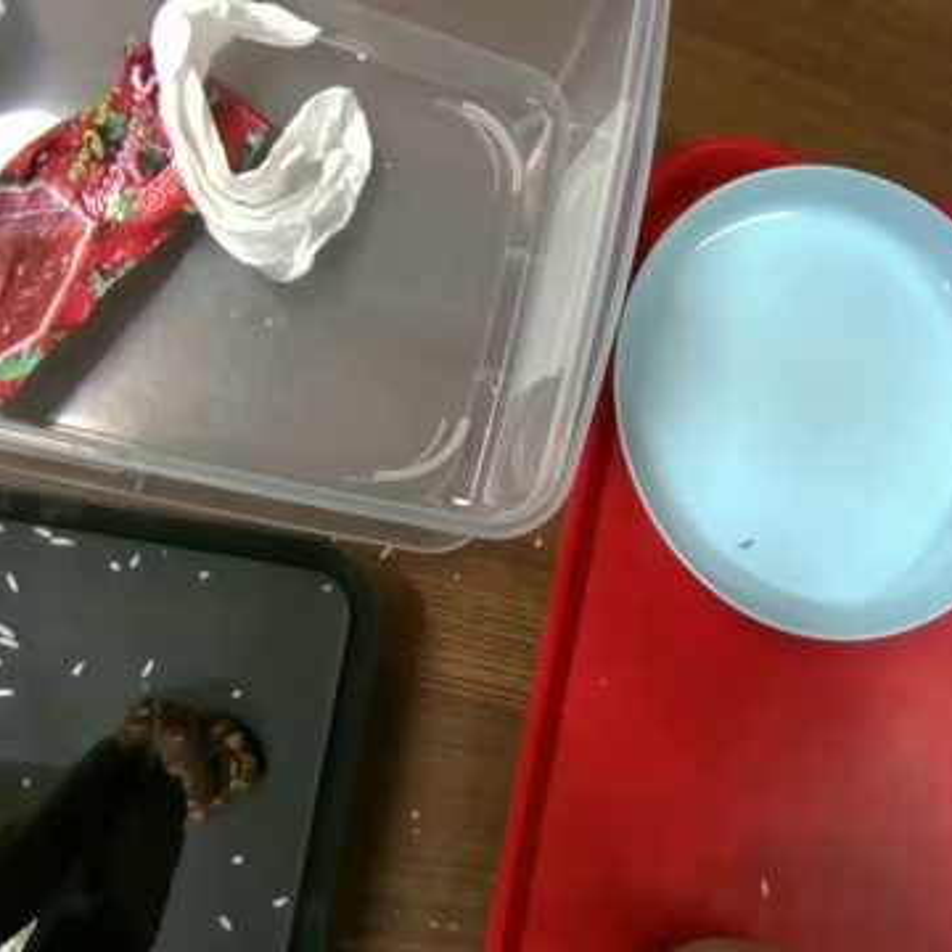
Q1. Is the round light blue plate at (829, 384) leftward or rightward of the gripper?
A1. right

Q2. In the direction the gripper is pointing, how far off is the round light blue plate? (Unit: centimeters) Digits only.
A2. 26.0

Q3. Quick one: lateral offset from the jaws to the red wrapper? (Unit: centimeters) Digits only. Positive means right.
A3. -16.0

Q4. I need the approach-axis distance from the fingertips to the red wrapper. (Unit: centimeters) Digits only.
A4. 21.0

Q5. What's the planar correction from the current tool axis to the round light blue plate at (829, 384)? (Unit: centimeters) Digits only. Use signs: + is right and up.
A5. 9.7, -4.7

